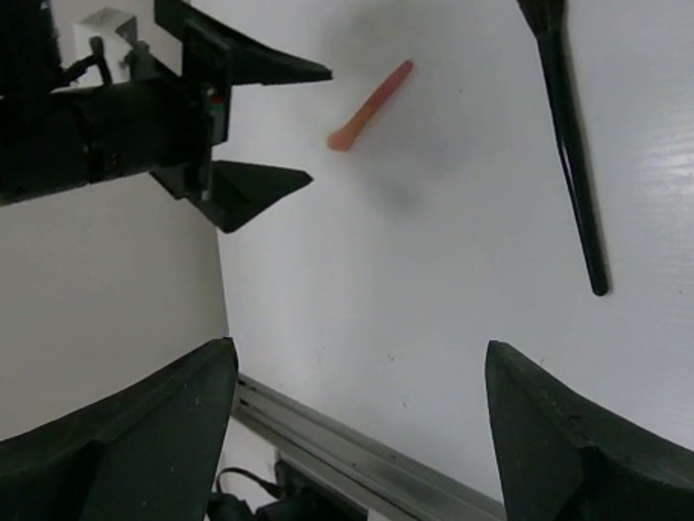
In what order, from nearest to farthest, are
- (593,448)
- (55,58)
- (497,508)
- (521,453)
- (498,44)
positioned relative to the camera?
1. (593,448)
2. (521,453)
3. (55,58)
4. (498,44)
5. (497,508)

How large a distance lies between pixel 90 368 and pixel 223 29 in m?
0.574

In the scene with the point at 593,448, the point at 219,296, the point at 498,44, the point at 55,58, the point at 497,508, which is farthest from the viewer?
the point at 219,296

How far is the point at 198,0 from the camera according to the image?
774mm

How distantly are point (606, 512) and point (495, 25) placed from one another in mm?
338

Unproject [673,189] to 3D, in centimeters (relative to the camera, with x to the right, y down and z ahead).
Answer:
(15.3, -3.4, 27.1)

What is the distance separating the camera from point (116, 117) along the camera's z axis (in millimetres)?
351

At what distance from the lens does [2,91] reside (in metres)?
0.311

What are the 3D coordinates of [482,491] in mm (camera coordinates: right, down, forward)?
(96, 165, 415)

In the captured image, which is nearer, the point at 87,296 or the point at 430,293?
the point at 430,293

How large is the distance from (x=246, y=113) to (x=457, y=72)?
0.354m

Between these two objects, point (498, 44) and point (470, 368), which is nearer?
point (498, 44)

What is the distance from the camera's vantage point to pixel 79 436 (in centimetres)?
8.6

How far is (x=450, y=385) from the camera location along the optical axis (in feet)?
1.414

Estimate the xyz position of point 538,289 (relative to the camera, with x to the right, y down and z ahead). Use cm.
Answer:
(11.4, 1.7, 34.9)

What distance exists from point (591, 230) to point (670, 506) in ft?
0.912

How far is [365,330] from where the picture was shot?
1.715 feet

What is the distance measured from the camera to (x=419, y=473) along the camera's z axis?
482mm

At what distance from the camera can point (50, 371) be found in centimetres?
78.0

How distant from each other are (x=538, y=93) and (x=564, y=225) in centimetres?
7.6

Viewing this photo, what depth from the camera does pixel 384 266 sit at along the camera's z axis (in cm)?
48.4

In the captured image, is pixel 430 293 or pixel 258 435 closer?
pixel 430 293

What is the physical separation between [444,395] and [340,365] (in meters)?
0.154
